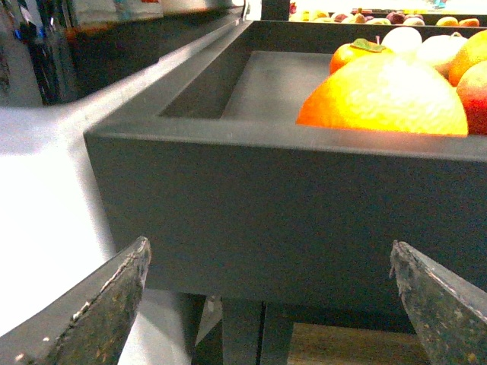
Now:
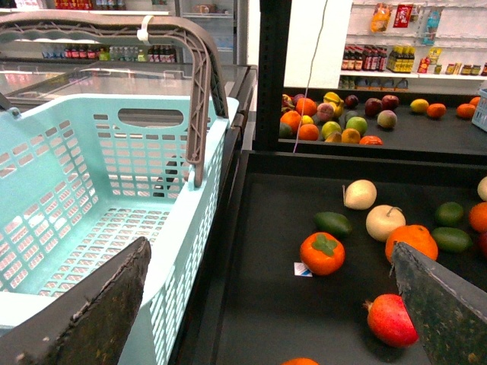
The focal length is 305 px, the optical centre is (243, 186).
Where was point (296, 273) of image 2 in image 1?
hidden
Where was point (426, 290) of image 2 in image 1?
on the gripper
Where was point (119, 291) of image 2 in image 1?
on the gripper
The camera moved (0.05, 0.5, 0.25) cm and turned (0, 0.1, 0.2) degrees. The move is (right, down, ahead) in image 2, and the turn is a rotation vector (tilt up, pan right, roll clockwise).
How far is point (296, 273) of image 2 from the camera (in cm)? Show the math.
In image 1: hidden, so can't triangulate
Depth by eye ≈ 61.4 cm
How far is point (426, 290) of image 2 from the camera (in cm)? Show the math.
In image 1: it moves with the camera, so can't triangulate
Depth by eye ≈ 8.4 cm
